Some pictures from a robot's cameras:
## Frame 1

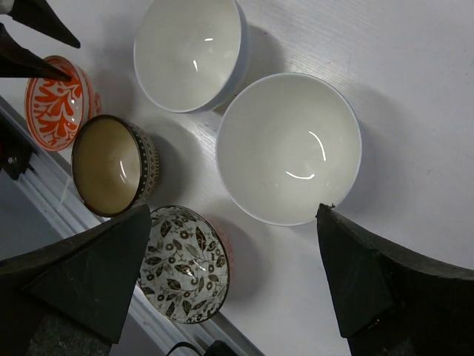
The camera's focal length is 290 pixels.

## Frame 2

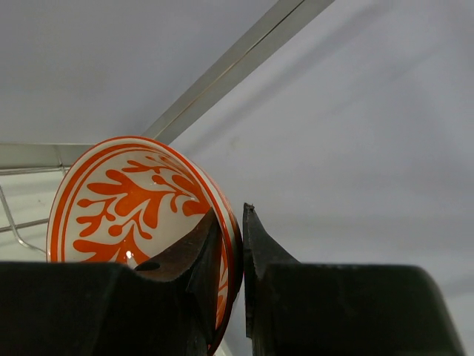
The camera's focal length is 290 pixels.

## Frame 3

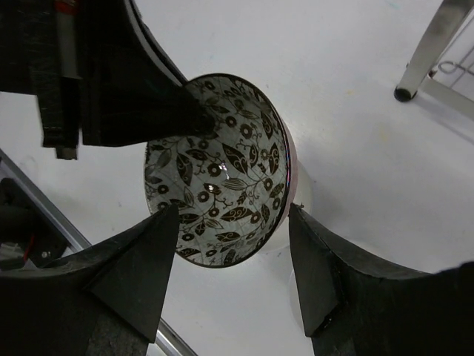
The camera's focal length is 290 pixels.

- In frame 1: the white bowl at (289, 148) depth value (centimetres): 27
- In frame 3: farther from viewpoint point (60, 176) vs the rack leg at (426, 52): point (60, 176)
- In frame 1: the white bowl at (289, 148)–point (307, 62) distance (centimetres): 8
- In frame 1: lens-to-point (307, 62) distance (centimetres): 28
